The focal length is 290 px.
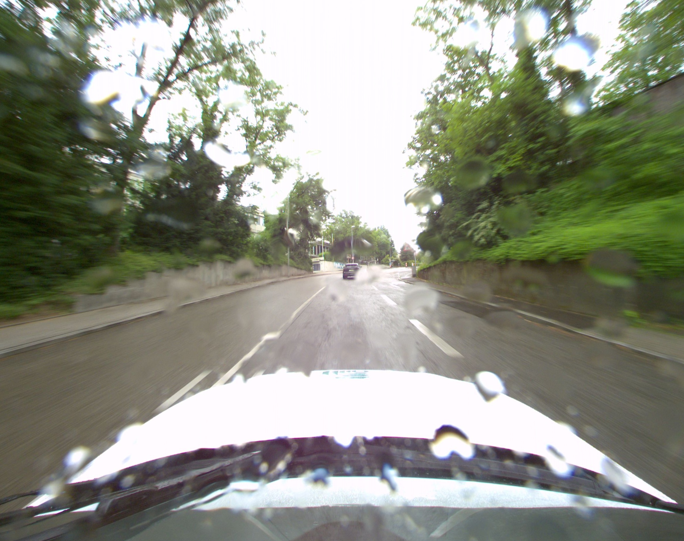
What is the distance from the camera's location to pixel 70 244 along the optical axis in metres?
9.48

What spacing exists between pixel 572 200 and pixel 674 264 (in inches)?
214

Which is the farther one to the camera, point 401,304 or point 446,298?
point 446,298

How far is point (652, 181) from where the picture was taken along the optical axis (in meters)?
8.03

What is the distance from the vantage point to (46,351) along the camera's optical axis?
5358 millimetres

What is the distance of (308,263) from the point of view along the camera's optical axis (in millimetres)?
47680

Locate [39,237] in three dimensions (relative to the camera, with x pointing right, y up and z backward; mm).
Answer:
(-8854, 965, -8387)

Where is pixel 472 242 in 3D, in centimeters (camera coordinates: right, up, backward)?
(572, 121, -1258)

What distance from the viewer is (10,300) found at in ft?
25.1

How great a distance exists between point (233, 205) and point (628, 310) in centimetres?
2185

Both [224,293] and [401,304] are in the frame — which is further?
[224,293]

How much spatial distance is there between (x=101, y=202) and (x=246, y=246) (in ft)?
41.6

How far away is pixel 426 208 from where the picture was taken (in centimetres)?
2088

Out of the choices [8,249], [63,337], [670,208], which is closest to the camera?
[63,337]

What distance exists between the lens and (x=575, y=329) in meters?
6.35

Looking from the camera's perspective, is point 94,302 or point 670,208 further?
point 94,302

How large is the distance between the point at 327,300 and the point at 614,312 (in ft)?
28.2

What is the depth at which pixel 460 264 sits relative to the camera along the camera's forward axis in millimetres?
15637

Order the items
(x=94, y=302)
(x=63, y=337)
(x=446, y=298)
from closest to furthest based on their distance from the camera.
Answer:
(x=63, y=337) → (x=94, y=302) → (x=446, y=298)

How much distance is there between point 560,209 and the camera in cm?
1089

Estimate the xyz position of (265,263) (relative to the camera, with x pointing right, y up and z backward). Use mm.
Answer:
(-7421, 662, -27750)

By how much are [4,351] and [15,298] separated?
399 centimetres

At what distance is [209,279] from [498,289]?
15.5 metres
